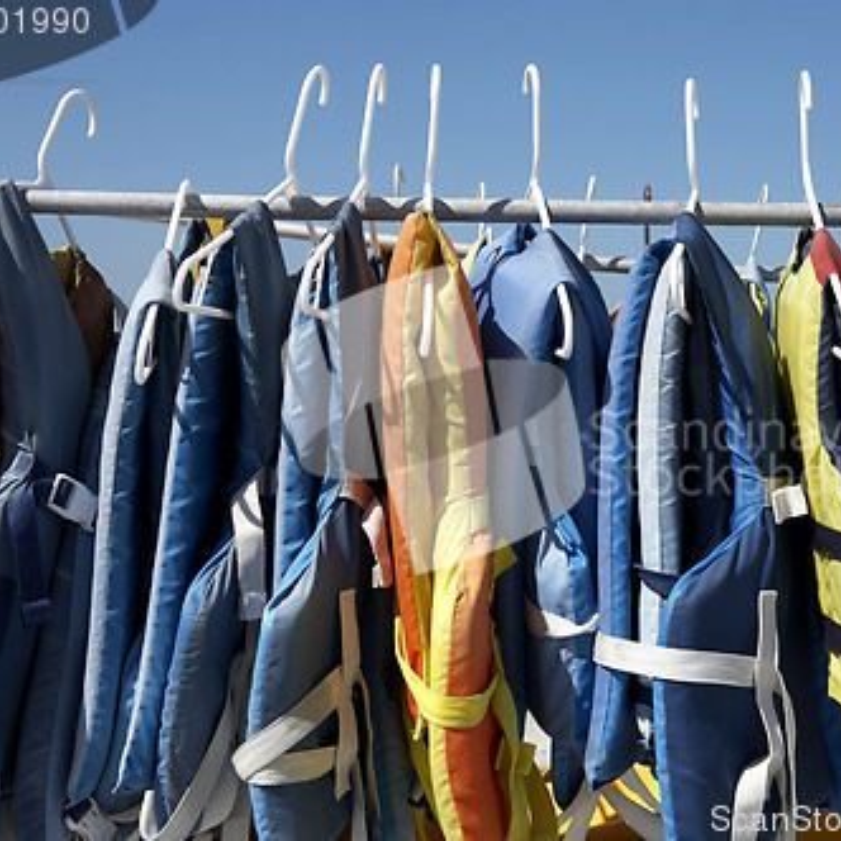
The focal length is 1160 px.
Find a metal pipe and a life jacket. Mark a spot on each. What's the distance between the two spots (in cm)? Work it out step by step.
Metal pipe: at (583, 211), depth ≈ 111.9 cm
Life jacket: at (208, 512), depth ≈ 105.1 cm
Offset in the image plane ≈ 44.3 cm
Depth offset = 111.9 - 105.1 = 6.8 cm
Straight-line distance = √(offset in the image plane² + depth offset²) = √(44.3² + 6.8²) = 44.8 cm
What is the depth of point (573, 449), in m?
1.050
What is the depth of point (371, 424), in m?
1.044
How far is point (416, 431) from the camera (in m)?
0.997
